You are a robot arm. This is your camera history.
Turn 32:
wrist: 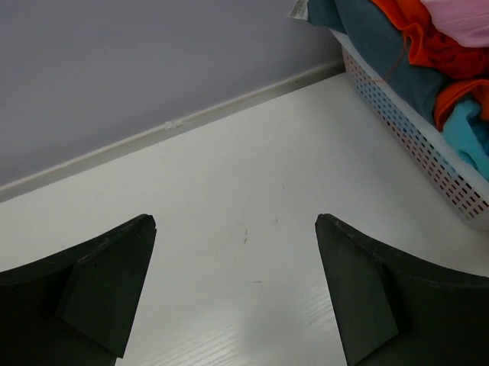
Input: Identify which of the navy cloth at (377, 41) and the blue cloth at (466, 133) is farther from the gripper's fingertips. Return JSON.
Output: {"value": "navy cloth"}
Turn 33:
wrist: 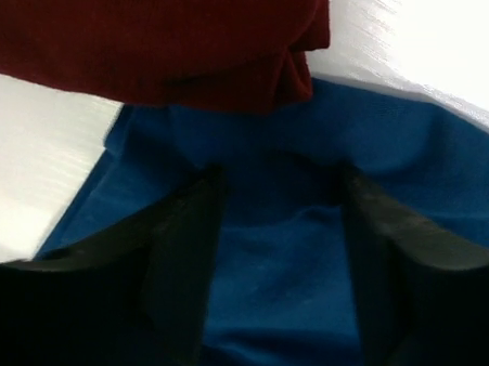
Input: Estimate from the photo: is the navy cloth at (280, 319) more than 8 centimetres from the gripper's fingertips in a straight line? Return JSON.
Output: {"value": false}
